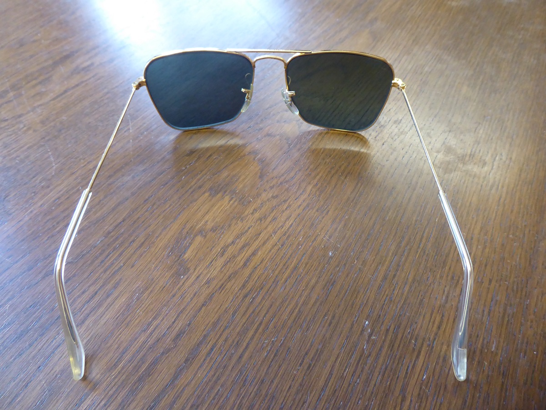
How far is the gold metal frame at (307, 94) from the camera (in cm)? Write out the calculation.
Edges: (140, 82), (393, 84)
Actual size ≈ 13.0 cm
Size in the image = √((393 - 140)² + (84 - 82)²) = 253 px
Focal length ≈ 390 px
Depth = focal length · actual size / size in the image = 390 · 13.0 / 253 = 20.0 cm
